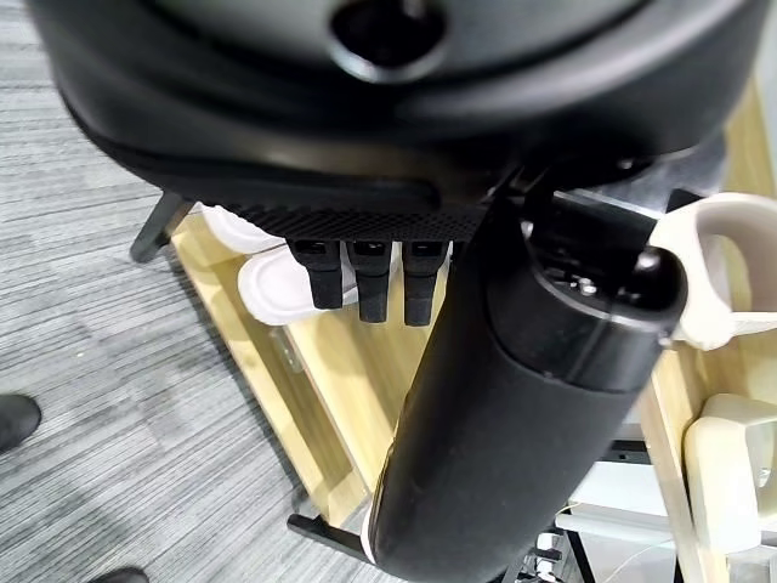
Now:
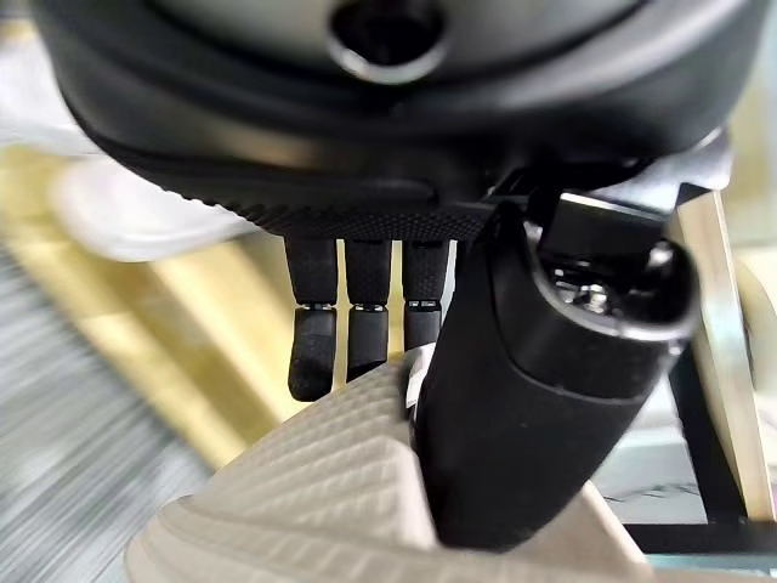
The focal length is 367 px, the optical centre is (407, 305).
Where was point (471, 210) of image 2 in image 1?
on the gripper
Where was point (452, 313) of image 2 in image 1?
on the gripper
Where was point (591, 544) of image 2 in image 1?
out of view
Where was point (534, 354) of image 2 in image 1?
on the gripper
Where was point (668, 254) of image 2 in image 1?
on the gripper
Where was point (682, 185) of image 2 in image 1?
on the gripper
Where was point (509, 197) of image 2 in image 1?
on the gripper
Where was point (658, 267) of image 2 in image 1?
on the gripper
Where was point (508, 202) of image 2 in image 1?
on the gripper
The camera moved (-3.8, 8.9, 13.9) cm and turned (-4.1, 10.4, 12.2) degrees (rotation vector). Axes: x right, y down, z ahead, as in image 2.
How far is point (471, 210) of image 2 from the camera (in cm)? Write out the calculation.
Match in image 1: it moves with the camera, so can't triangulate
Depth ≈ 7.9 cm
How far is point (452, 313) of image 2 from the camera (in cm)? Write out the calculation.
Match in image 1: it moves with the camera, so can't triangulate
Depth ≈ 6.1 cm
